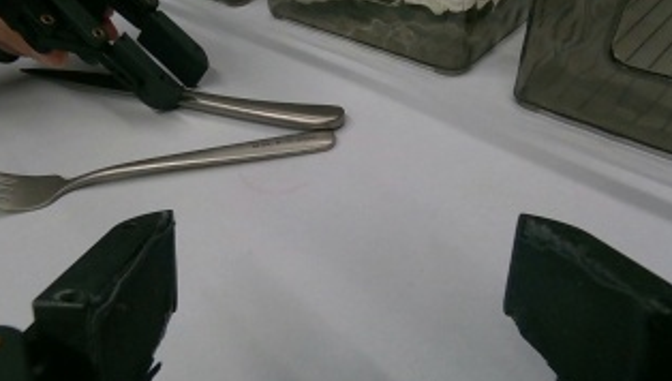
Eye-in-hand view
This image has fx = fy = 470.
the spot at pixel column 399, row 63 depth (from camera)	0.26 meters
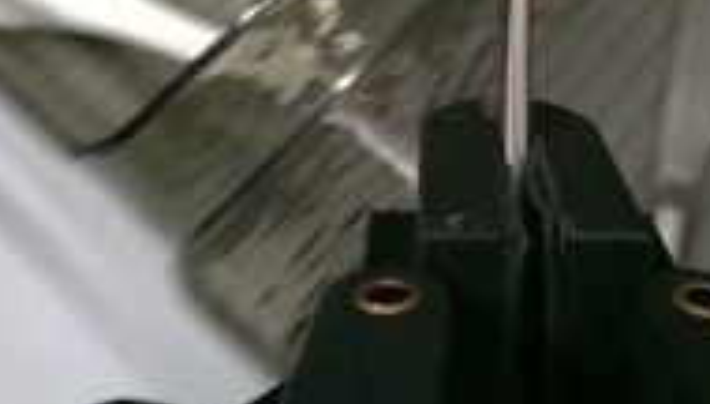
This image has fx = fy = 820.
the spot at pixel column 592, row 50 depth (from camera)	0.25 meters
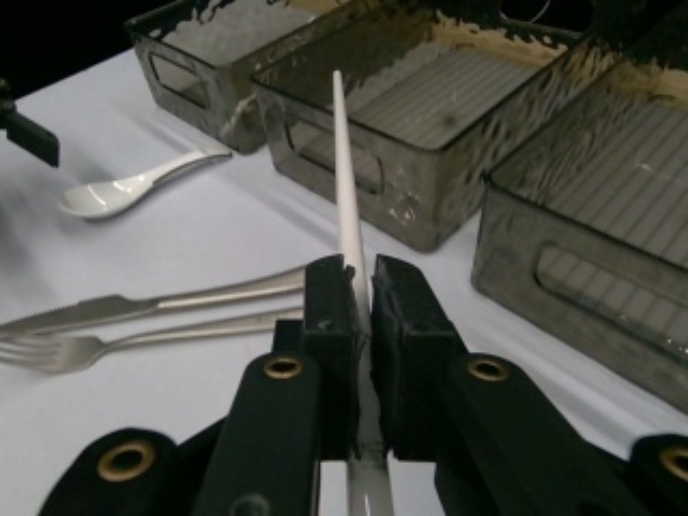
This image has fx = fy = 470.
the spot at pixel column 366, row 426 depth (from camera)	0.08 meters
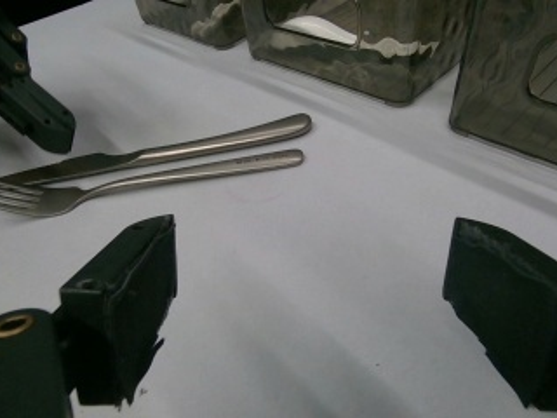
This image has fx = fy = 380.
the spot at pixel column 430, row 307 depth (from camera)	0.14 meters
